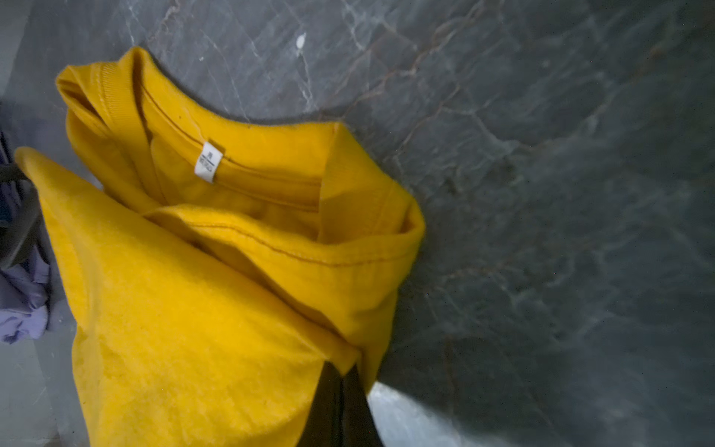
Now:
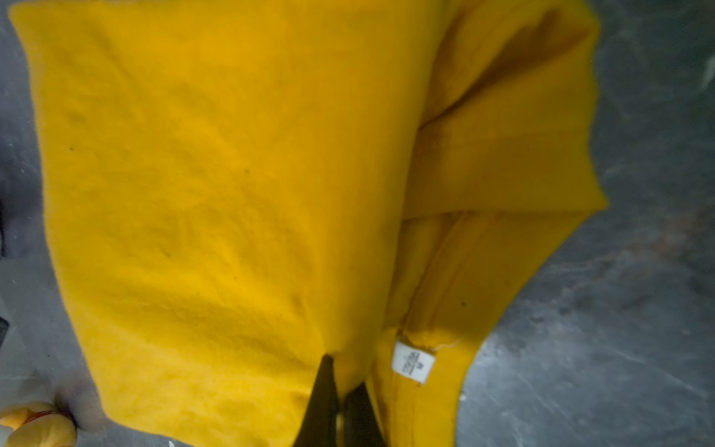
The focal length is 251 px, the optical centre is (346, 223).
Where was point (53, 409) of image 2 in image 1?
out of view
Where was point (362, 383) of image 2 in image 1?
on the gripper
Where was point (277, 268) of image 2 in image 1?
out of view
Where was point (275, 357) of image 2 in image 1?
out of view
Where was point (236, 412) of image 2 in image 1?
out of view
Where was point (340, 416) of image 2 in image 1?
on the gripper
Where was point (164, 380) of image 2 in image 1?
out of view
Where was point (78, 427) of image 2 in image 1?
out of view
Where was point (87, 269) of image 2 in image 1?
out of view
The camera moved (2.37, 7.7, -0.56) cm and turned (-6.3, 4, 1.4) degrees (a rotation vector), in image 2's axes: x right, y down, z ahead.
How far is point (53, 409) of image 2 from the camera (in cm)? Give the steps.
Same point in image 1: out of view, so can't triangulate
Depth ~ 46.1 cm
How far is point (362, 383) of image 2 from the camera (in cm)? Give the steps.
Same point in image 1: it moves with the camera, so can't triangulate
Depth ~ 7.7 cm
